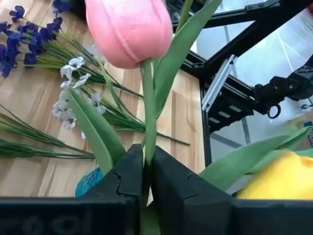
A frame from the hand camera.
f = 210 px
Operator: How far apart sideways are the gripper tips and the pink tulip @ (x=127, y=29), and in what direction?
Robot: left 1.1cm
